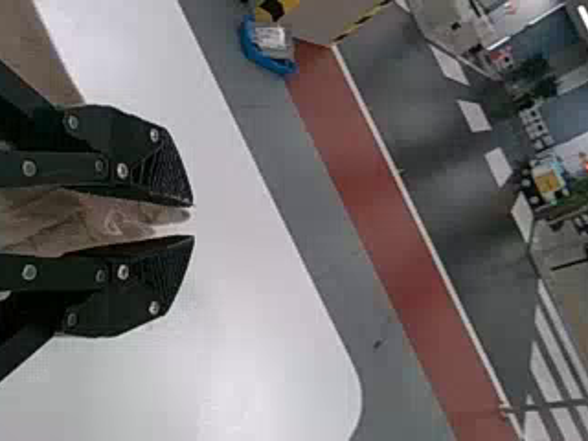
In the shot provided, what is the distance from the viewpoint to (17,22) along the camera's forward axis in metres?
0.26

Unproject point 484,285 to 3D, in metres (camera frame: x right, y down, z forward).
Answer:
(1.688, 0.580, 3.407)

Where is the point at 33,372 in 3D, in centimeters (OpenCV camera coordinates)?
(-12.4, 7.3, 20.1)

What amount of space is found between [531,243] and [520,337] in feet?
9.38

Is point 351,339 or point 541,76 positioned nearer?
point 351,339

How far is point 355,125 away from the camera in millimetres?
2640

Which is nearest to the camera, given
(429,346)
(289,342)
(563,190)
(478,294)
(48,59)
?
(48,59)

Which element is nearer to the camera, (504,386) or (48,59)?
(48,59)

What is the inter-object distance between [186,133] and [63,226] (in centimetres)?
14.3

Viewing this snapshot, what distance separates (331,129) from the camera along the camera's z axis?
7.697ft

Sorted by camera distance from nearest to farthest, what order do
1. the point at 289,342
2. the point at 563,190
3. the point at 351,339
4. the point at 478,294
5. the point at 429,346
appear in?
1. the point at 289,342
2. the point at 351,339
3. the point at 429,346
4. the point at 478,294
5. the point at 563,190

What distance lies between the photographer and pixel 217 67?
1.76 meters

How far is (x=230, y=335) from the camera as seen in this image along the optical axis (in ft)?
0.95

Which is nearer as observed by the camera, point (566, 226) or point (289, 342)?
point (289, 342)

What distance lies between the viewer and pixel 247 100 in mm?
1827

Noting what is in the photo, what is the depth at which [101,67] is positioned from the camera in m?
0.30

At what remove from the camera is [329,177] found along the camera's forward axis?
2.12 metres

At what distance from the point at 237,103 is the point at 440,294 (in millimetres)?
1804

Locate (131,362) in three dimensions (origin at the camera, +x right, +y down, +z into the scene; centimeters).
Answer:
(-9.2, 8.1, 23.4)

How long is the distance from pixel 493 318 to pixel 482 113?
5322 mm

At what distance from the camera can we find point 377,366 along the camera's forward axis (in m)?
1.77

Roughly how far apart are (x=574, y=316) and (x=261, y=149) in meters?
6.59

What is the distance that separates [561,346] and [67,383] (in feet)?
19.39
